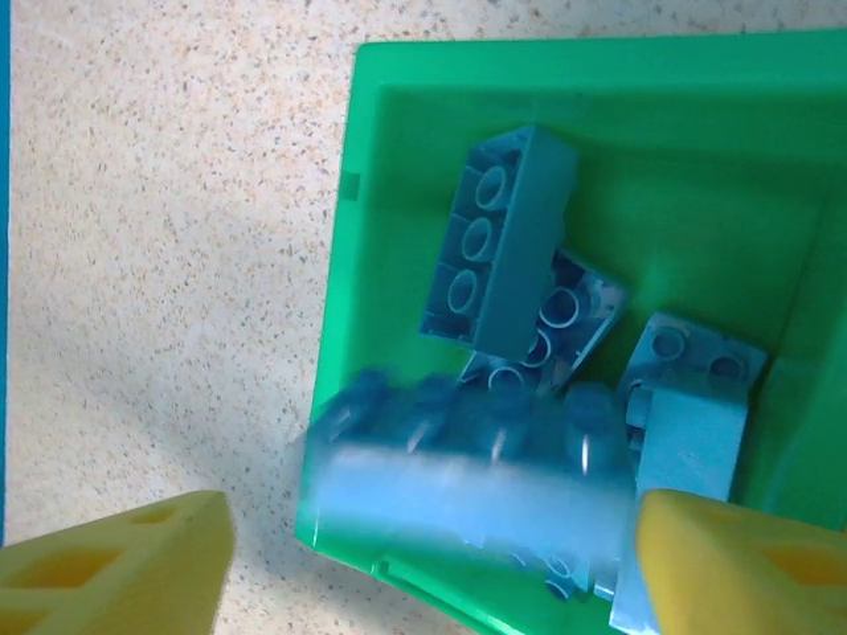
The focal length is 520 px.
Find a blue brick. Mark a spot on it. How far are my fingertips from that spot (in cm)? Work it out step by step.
Where the fingertips would meet: at (433, 515), depth ~ 9.3 cm
Blue brick: at (504, 234), depth ~ 14.2 cm
Ahead = object depth - fingertip depth = 14.2 - 9.3 = 4.9 cm
Right of the fingertips ~ 2.0 cm
Down from the fingertips ~ -5.9 cm
Total distance = sqrt(ahead**2 + right**2 + down**2) = sqrt(4.9**2 + 2.0**2 + (-5.9)**2) = 7.9 cm
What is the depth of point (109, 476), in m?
0.370
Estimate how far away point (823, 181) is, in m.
0.136
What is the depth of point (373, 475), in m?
0.113
